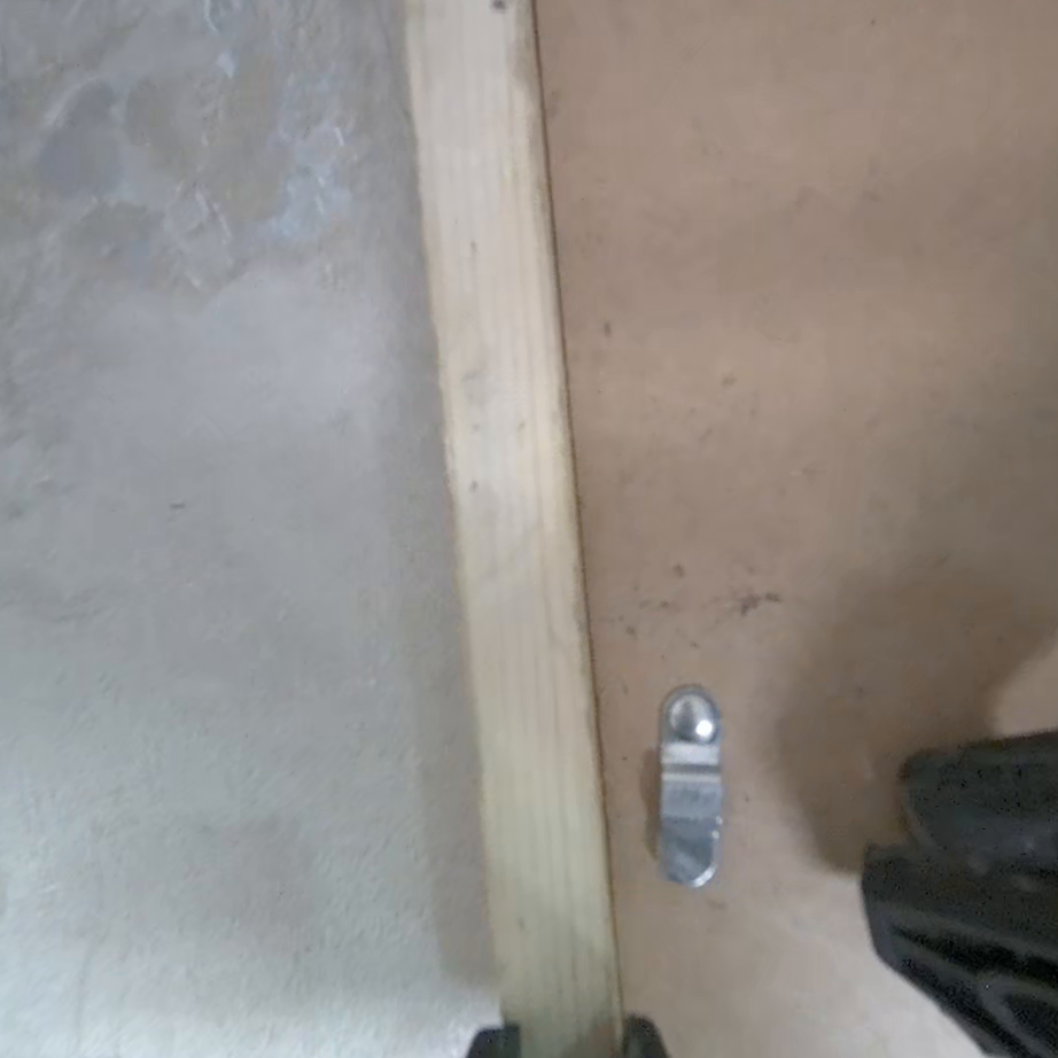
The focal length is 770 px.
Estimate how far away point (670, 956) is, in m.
0.107
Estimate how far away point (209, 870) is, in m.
0.112
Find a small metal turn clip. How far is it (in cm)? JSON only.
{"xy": [689, 792], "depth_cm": 10.4}
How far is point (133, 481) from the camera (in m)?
0.108
